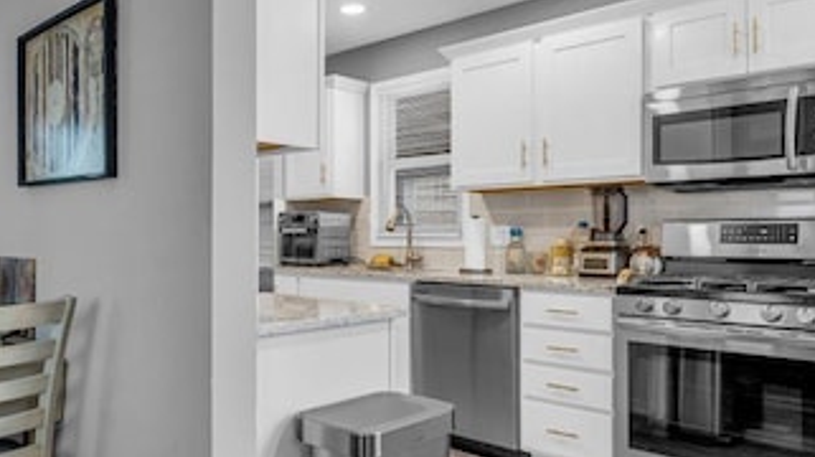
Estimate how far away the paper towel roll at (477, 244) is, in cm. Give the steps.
Opposite edges: (475, 215), (476, 273)
Actual size ~ 34.0 cm
Size in the image = sqrt((476 - 475)**2 + (273 - 215)**2) = 58 px
Focal length ~ 730 px
Depth = focal length * actual size / size in the image = 730 * 34.0 / 58 = 427.9 cm
